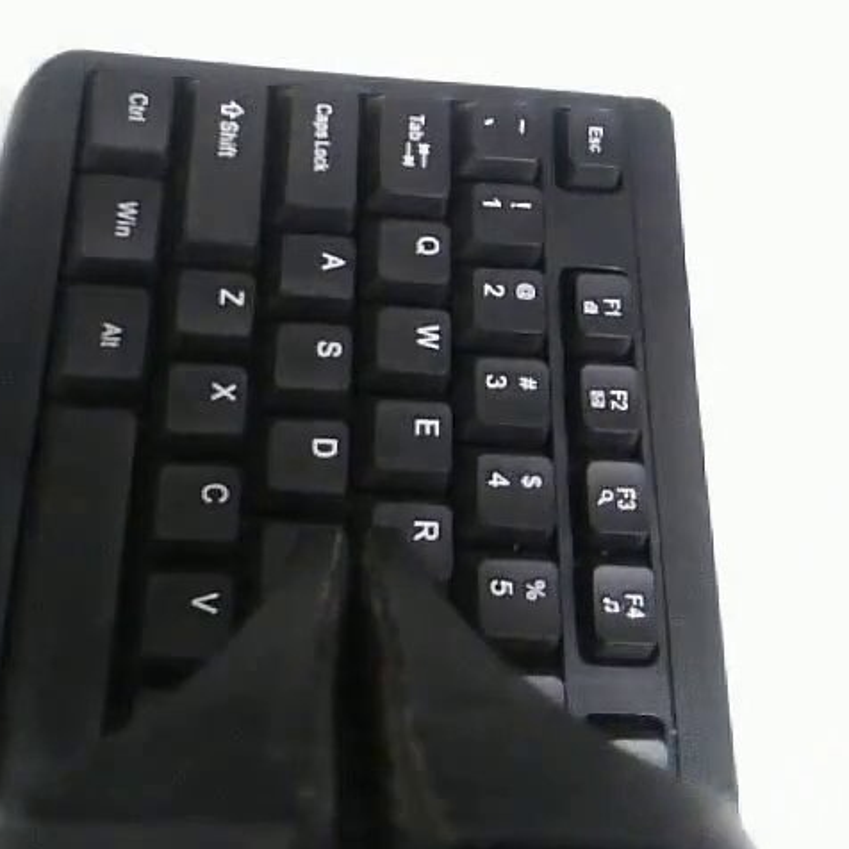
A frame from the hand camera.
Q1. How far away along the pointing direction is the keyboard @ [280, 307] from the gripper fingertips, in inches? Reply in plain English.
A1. For the fingertips to be even with the keyboard @ [280, 307], the arm must advance 2.5 in.

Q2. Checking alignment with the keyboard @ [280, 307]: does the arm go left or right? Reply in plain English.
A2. In the photo, the keyboard @ [280, 307] is found to the left of the gripper.

